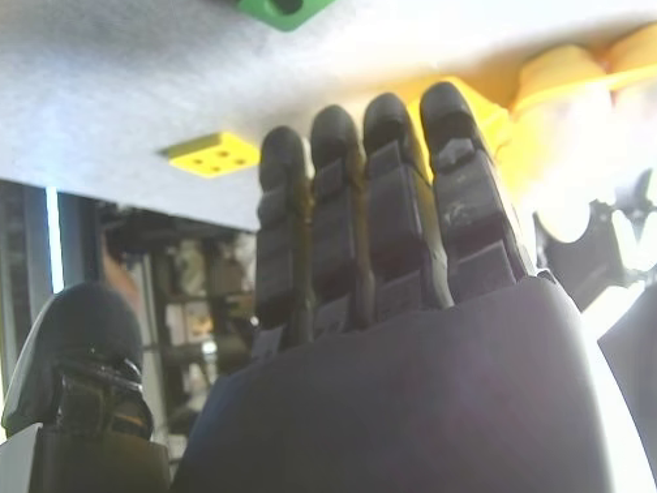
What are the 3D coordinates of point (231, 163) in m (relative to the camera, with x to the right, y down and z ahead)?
(-0.064, -0.054, 0.283)

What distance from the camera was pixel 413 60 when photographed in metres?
0.213

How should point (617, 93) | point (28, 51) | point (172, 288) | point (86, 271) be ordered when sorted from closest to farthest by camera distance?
point (28, 51)
point (617, 93)
point (86, 271)
point (172, 288)

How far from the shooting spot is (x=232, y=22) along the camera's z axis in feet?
0.550

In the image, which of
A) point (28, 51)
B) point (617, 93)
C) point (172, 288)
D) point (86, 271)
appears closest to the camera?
point (28, 51)

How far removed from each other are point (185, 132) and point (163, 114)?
24 millimetres

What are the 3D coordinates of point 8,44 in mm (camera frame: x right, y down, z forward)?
(-118, -74, 157)

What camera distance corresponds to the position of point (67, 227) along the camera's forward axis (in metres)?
0.483

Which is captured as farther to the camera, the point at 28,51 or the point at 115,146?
the point at 115,146

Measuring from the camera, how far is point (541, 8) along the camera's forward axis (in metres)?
0.189

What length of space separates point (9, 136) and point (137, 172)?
0.079m

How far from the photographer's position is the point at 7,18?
0.477 ft

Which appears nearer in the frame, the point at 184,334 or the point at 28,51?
the point at 28,51

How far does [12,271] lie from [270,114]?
0.362 meters

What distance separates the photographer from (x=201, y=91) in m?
0.210

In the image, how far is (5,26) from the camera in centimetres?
14.9

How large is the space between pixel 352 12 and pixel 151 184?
0.673ft

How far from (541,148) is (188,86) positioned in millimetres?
179

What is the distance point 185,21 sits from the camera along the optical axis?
0.163 metres

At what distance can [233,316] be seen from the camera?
61.34 inches

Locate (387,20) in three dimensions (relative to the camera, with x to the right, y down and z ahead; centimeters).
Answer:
(2.4, -9.2, 18.1)

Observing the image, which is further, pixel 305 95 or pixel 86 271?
pixel 86 271

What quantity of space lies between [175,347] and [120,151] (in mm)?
1462
